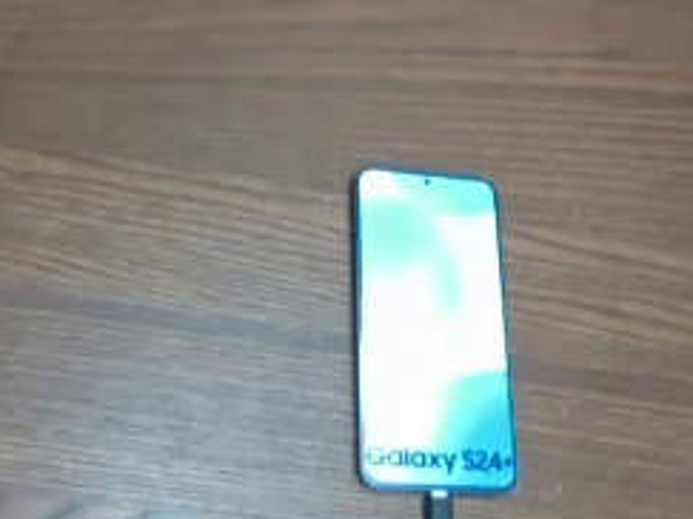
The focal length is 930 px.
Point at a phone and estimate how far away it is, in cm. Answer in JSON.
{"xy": [437, 440], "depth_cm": 43.1}
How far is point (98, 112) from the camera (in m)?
0.459
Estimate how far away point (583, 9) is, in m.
0.534
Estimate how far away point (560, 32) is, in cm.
52.6
